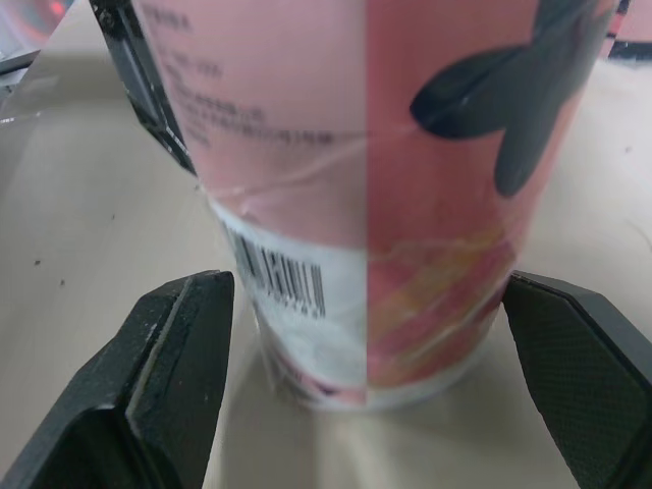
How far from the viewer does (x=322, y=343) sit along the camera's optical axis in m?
0.074

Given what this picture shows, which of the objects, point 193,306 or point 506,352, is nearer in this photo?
point 193,306

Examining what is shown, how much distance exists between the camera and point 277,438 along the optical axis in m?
0.086

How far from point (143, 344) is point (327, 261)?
32 millimetres

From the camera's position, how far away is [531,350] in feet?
0.271

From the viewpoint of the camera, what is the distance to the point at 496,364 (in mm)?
93

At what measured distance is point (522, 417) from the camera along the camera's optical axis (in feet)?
0.273

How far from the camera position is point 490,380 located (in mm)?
90

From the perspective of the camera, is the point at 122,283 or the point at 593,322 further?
the point at 122,283

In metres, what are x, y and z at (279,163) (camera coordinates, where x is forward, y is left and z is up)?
(0.051, 0.006, 0.011)

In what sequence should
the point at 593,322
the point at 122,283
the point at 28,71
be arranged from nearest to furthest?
the point at 593,322 < the point at 122,283 < the point at 28,71

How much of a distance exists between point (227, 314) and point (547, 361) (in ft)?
0.222

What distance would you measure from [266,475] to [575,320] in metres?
0.067

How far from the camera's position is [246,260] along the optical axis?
67 millimetres

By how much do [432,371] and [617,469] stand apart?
1.32 inches

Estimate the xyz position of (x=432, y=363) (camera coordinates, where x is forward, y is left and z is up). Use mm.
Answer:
(82, -22, -24)

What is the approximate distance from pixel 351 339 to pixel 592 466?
0.045 metres

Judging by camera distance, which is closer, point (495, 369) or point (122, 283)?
point (495, 369)

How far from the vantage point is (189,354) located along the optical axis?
0.216ft

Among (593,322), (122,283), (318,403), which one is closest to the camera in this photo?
(593,322)

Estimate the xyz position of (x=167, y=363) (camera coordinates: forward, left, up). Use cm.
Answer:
(6.1, 2.4, -1.8)

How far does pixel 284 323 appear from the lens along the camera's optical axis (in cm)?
7.3

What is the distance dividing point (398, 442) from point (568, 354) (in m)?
0.038
